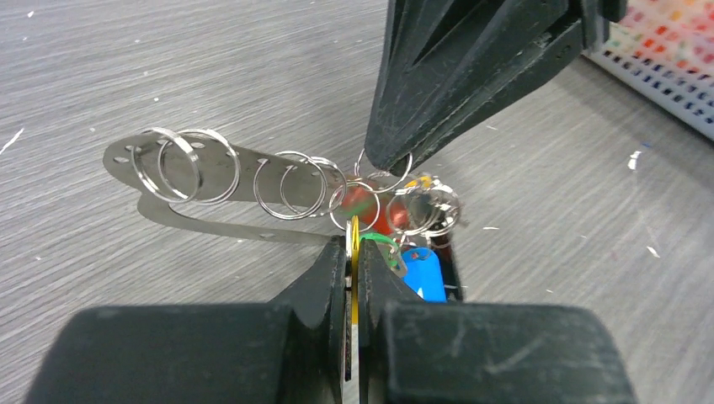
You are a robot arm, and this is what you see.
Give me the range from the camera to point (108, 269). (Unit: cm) 18.3 cm
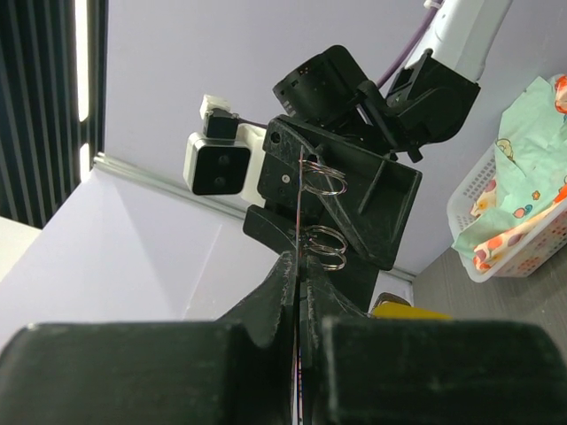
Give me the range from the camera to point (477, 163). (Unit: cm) 80.5 cm
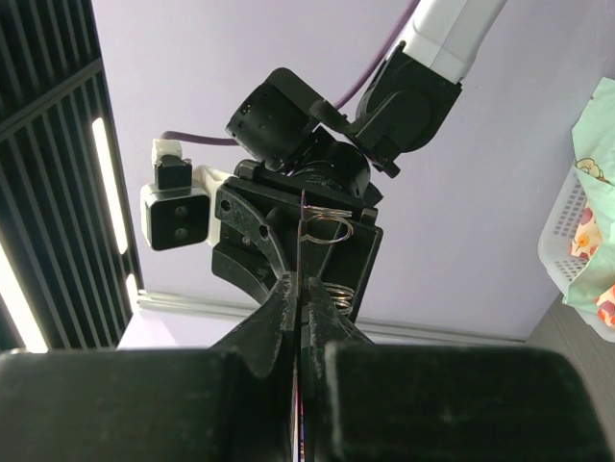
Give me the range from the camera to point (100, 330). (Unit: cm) 319.8 cm
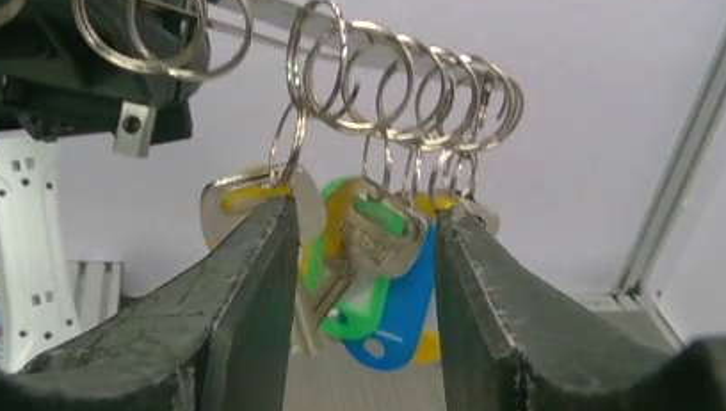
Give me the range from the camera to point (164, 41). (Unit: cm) 21.7 cm
